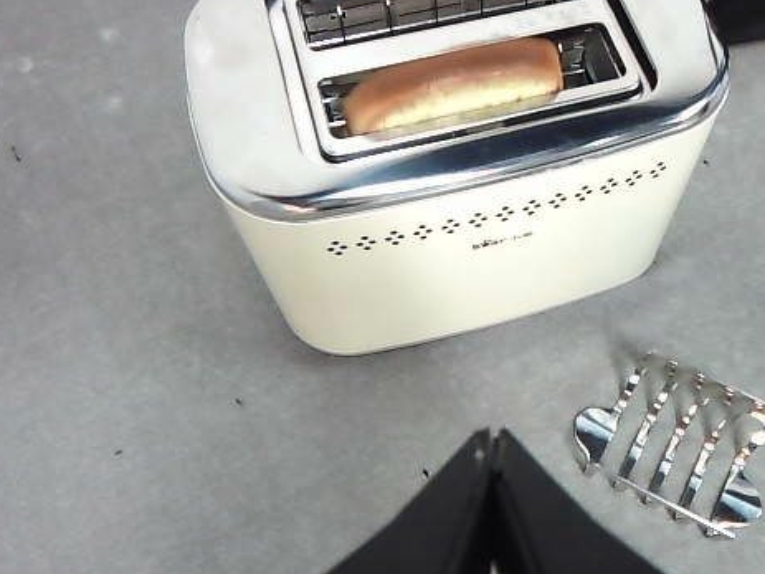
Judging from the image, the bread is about 9.9cm long.
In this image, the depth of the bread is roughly 33.3cm.
